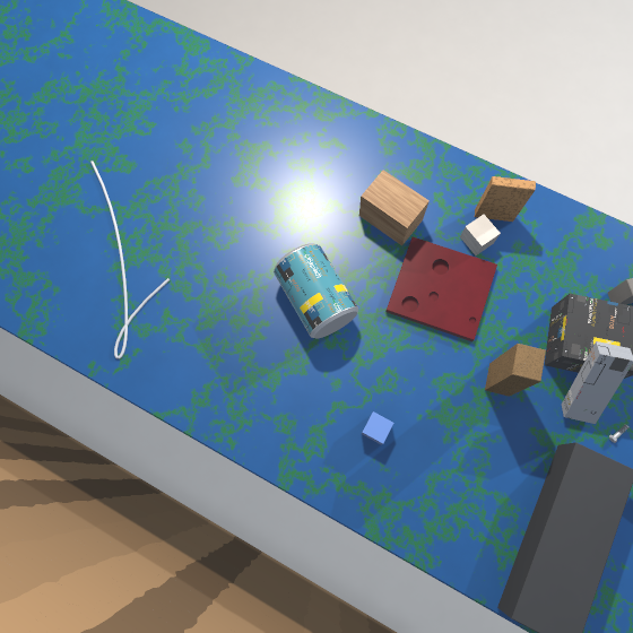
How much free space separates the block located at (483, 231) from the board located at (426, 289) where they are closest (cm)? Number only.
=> 0.7
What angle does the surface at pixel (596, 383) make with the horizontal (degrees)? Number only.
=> 53
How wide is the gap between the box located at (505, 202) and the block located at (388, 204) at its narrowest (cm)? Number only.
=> 7.5
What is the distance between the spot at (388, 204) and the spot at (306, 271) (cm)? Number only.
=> 15.0
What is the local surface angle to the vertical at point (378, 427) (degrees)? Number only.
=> 90
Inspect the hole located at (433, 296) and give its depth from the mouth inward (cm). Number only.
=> 0.4
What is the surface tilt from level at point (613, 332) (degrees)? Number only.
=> 0
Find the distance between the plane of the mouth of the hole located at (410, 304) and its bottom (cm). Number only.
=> 0.7
